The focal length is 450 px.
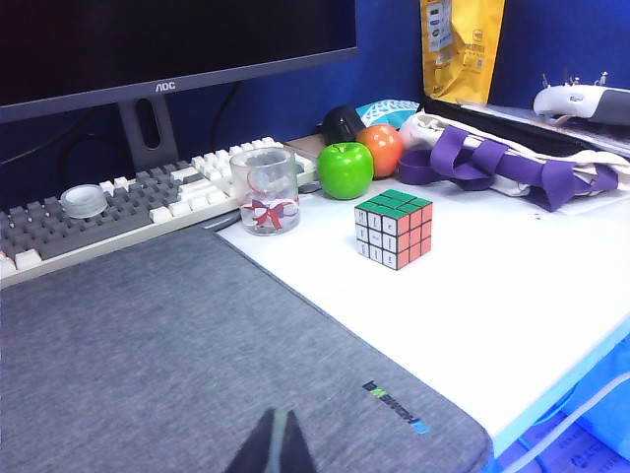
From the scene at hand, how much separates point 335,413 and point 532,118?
586mm

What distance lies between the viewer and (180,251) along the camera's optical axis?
47.1cm

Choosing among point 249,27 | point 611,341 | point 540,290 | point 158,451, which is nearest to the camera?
point 158,451

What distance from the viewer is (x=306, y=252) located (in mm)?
495

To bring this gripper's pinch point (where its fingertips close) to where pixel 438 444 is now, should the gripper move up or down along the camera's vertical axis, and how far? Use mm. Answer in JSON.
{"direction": "down", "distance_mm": 73}

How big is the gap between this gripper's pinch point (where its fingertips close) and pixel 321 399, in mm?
193

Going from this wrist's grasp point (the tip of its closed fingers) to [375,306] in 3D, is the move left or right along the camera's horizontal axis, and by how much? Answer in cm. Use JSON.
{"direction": "right", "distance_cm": 5.6}

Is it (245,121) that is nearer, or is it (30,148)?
(30,148)

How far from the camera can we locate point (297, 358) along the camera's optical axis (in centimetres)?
31.5

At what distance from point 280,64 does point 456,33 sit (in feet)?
1.246

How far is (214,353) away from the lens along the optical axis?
1.070ft

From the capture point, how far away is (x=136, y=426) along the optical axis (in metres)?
0.273

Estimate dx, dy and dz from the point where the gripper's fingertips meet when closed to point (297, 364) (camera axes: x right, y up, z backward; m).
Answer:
(-0.008, -0.050, -0.215)

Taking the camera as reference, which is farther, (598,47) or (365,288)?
(598,47)

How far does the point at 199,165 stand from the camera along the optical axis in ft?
2.047

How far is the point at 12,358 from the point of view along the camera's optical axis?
33.9 cm

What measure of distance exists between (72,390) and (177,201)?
290 millimetres

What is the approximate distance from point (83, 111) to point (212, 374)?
0.466m

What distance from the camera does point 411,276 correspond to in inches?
17.21

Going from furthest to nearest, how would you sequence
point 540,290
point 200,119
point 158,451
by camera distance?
point 200,119, point 540,290, point 158,451

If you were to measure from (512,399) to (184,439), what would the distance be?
209mm

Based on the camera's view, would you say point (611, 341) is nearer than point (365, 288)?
Yes

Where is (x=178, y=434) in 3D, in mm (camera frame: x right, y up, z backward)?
(-85, -116, -264)

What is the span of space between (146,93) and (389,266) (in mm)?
333

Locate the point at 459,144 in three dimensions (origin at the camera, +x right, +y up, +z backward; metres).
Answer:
(0.179, 0.123, -0.589)

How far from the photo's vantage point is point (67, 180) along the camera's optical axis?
0.619m

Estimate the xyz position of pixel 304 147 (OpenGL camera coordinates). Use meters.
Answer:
(-0.032, 0.155, -0.765)
